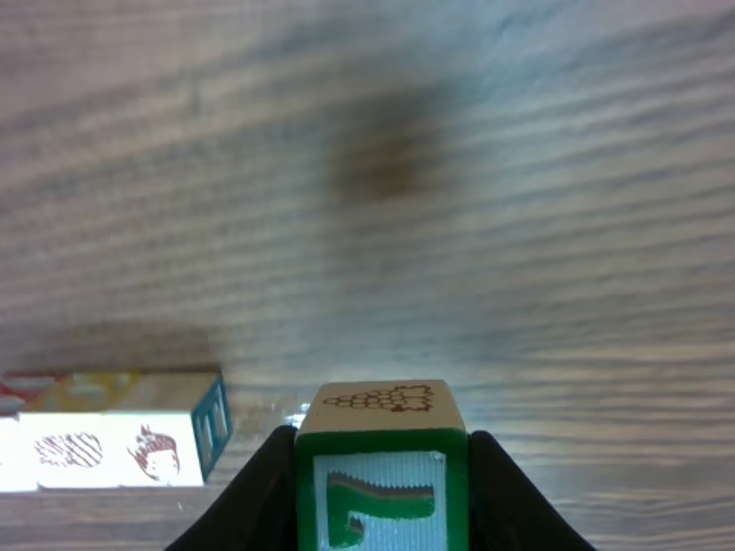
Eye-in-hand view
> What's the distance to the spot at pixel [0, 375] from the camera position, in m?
About 0.208 m
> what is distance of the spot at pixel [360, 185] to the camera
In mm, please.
About 172 mm
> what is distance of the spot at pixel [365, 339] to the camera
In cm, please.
About 19.0 cm
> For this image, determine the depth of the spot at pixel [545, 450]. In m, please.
About 0.198 m
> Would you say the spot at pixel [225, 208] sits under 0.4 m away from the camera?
Yes
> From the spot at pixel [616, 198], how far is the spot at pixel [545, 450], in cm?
About 10.5 cm
